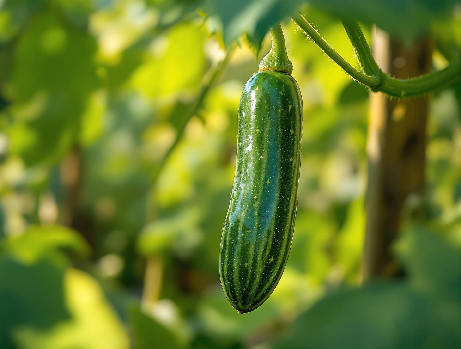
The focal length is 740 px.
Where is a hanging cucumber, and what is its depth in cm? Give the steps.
Location: (263, 183)
Edge pixels: (247, 310), (279, 24)
Apparent size = sqrt((279 - 247)^2 + (310 - 24)^2) = 288 px
Physical size ≈ 16.0 cm
Depth = focal length * physical size / apparent size = 740 * 16.0 / 288 = 41.1 cm
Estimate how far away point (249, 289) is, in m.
0.404
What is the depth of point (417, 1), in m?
0.361
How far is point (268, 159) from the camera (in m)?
0.414
